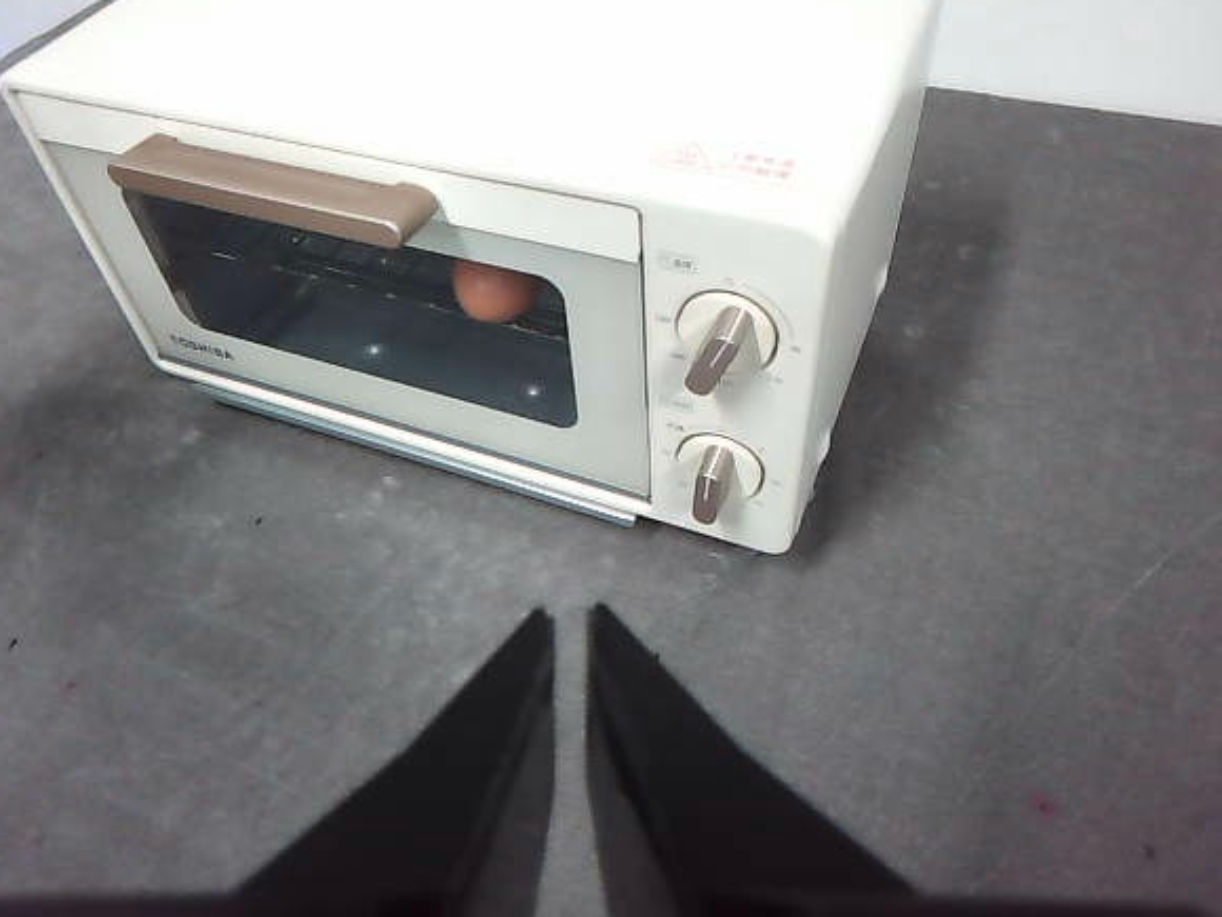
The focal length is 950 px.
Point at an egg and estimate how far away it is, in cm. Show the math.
Pixel: (494, 294)
Edges: (453, 285), (531, 303)
Size in pixels = √((531 − 453)² + (303 − 285)²) = 80 px
Physical size ≈ 3.6 cm
Distance = focal length × physical size / size in pixels = 950 × 3.6 / 80 = 42.8 cm
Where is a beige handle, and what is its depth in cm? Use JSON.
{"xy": [302, 199], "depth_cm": 34.9}
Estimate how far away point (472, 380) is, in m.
0.517
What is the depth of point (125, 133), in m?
0.398
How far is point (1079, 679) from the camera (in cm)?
39.5
